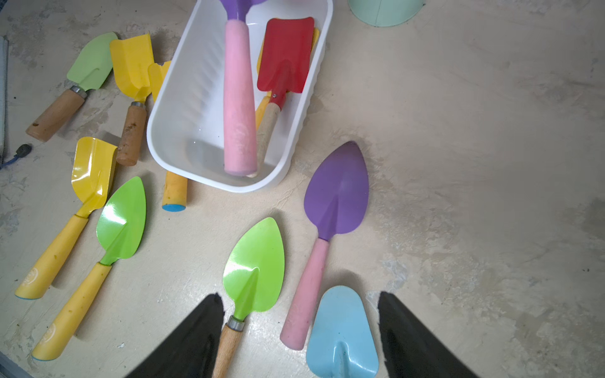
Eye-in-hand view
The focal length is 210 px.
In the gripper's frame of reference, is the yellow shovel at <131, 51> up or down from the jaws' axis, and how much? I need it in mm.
up by 115
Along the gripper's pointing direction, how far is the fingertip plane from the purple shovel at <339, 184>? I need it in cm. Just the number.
17.1
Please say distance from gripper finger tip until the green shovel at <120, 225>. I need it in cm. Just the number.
31.0
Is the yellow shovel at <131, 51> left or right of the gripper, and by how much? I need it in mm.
left by 257
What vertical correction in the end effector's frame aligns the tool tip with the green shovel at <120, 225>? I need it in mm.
down by 84
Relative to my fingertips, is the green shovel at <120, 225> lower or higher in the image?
higher
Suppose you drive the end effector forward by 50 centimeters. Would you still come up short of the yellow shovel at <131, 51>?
nope
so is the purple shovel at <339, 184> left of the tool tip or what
nope
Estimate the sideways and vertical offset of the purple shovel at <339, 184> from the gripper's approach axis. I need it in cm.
right by 4.7; down by 2.5
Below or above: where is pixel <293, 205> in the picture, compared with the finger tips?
above
